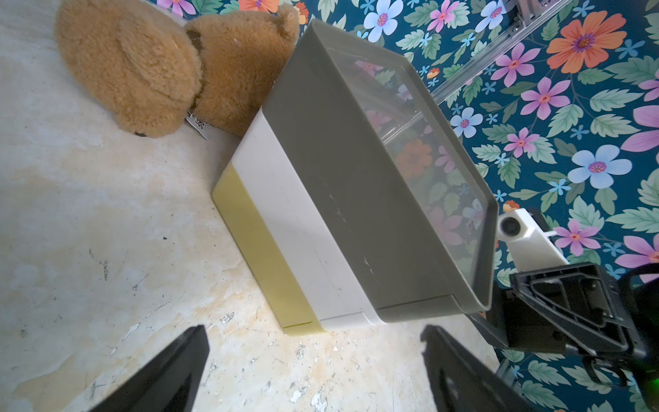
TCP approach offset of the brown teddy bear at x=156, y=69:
0.166 meters
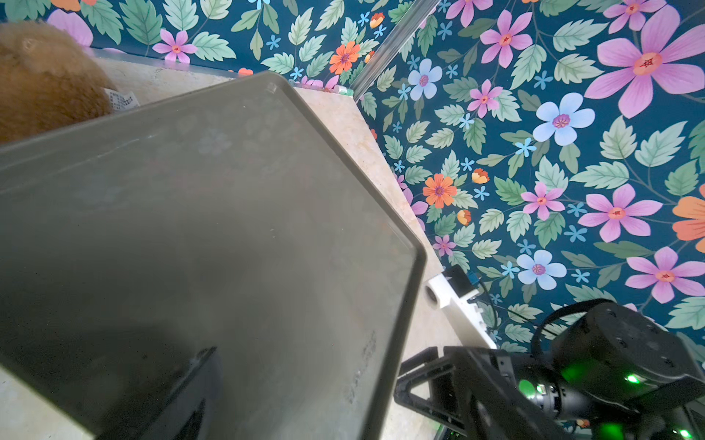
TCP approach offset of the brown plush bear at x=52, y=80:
0.131 meters
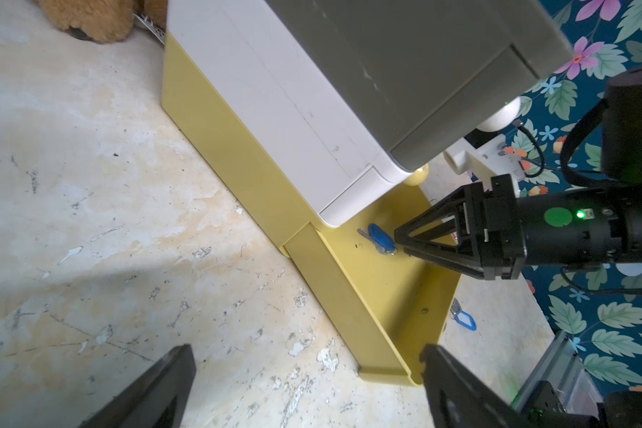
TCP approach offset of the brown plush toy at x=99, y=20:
0.199 meters
